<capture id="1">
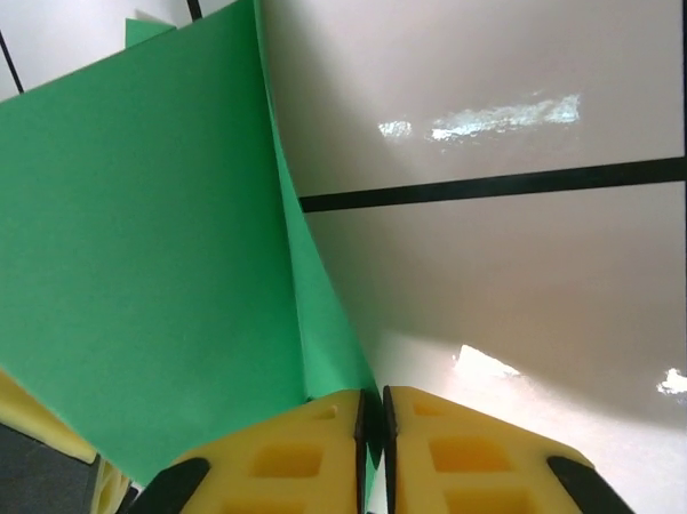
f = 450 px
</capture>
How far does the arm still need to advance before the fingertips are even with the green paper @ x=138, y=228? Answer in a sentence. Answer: The axial distance from the jaws to the green paper @ x=138, y=228 is 0.008 m.
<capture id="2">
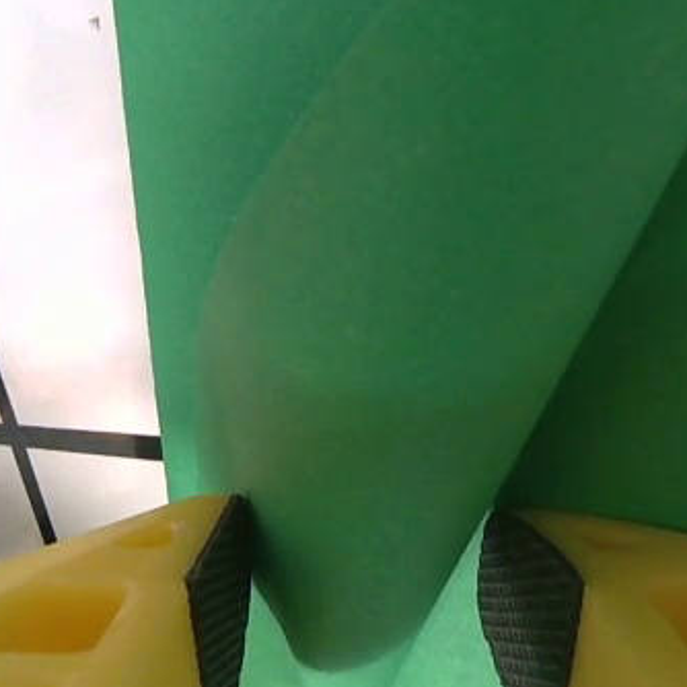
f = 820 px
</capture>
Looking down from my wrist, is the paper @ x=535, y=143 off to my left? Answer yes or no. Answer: no
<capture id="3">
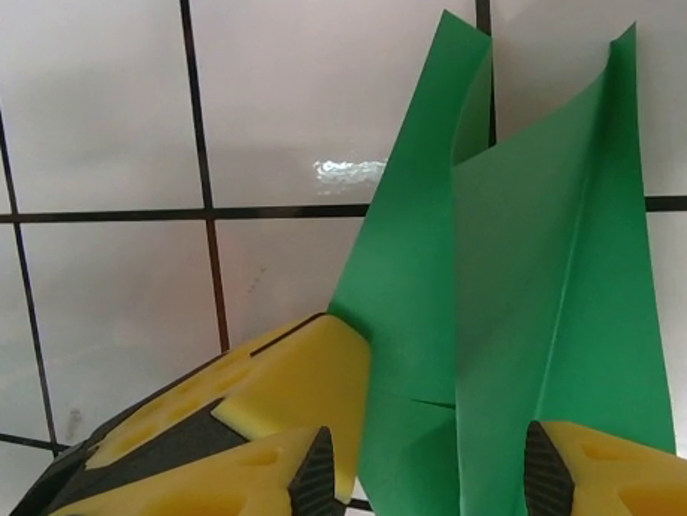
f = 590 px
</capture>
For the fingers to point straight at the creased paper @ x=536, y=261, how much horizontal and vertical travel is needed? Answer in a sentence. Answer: The lateral and vertical move bringing the gripper in line with the creased paper @ x=536, y=261 is 0.026 m right and 0.007 m up.
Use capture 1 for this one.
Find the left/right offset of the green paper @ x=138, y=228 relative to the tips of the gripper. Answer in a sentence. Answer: The left/right gap between the gripper fingers and the green paper @ x=138, y=228 measures 0.044 m left.
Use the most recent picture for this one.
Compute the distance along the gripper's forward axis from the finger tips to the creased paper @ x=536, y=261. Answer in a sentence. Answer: The axial distance from the jaws to the creased paper @ x=536, y=261 is 0.052 m.
